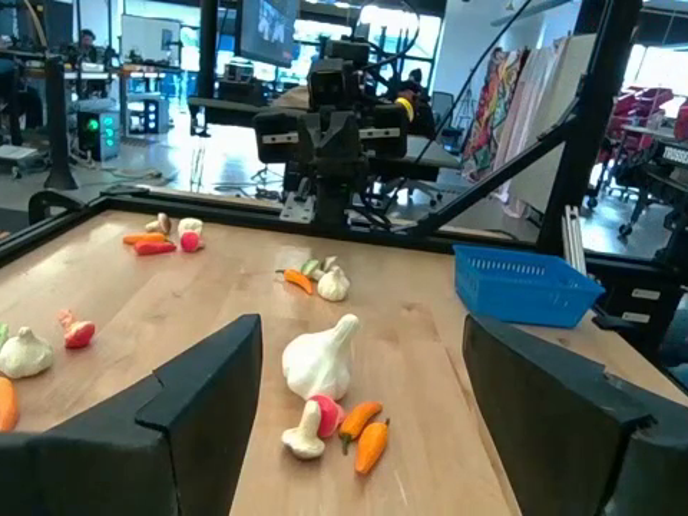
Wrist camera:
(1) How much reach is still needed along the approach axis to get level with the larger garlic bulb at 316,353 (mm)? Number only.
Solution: 215
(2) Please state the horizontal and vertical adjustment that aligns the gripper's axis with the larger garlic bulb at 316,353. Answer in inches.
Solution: left: 0.6; down: 5.2
